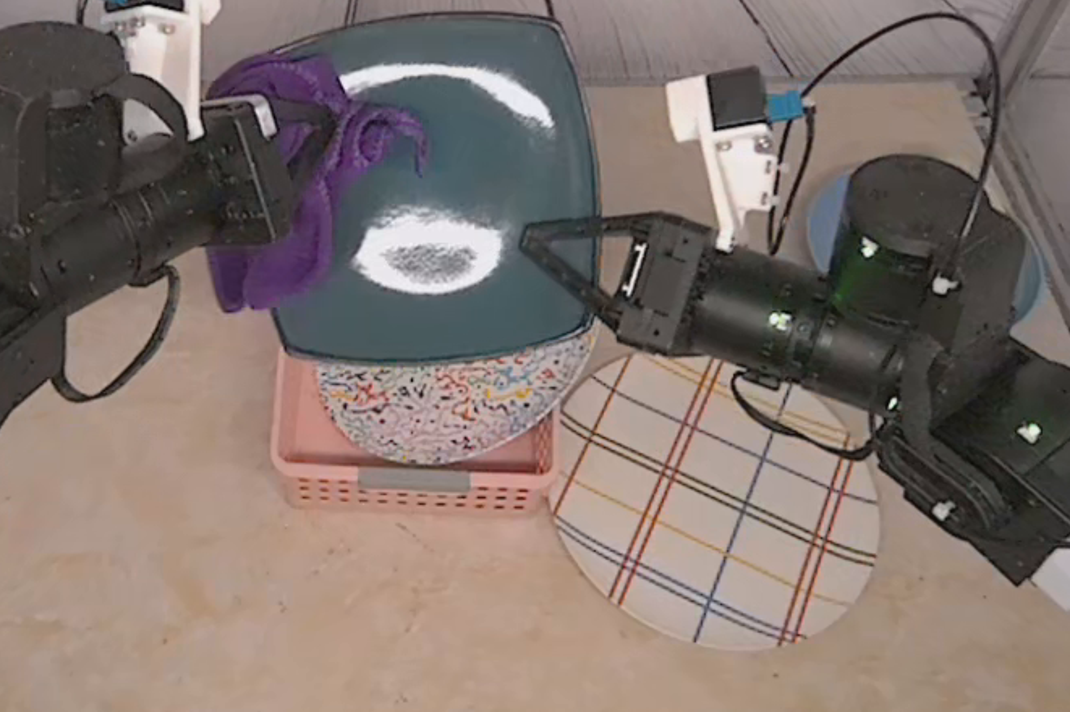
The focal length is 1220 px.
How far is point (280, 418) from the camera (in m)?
0.903
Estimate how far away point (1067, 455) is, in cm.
49.6
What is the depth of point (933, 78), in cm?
126.9
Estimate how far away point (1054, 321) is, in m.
1.059
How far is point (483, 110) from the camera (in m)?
0.660
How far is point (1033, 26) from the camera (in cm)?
118.9
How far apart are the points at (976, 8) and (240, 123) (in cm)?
94.5
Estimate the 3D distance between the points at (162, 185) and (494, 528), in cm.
49.9
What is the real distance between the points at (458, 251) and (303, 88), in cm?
12.1
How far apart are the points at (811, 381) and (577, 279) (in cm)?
12.5
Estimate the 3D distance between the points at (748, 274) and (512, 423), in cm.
35.9
